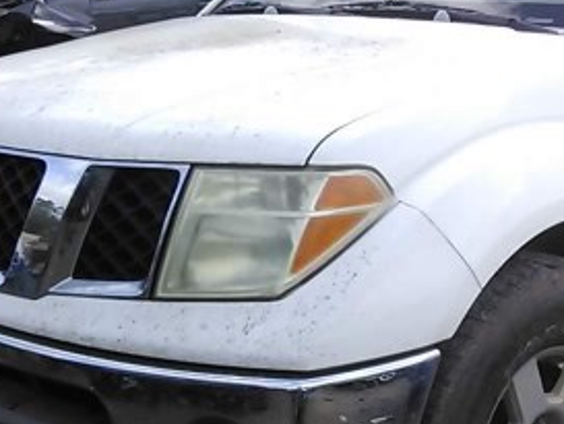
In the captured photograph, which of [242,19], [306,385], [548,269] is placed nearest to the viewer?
[306,385]

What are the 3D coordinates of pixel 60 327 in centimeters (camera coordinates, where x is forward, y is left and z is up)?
(204, 41, -22)

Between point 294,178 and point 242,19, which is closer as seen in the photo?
point 294,178

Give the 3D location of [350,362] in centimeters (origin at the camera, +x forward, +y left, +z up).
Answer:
(185, -12, -27)

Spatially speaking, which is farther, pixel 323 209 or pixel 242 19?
pixel 242 19

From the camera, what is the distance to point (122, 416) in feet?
6.41

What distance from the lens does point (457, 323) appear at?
1.97m

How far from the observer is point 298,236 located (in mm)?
1906

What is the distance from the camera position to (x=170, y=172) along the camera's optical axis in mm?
2004

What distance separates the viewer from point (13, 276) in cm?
216

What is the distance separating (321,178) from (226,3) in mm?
1774

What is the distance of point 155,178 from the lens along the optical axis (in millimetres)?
2019

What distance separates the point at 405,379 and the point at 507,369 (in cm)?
30

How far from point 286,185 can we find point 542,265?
2.14 ft

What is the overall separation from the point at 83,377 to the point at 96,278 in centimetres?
19

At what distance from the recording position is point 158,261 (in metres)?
1.97

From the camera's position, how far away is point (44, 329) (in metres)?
2.06

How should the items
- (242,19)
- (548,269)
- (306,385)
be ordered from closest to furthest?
(306,385), (548,269), (242,19)

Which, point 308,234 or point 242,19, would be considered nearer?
point 308,234

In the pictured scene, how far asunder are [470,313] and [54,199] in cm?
85

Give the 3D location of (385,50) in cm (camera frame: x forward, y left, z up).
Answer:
(243, -24, 38)

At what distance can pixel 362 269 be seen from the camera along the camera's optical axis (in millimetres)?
1881

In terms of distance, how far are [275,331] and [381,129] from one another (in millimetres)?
445
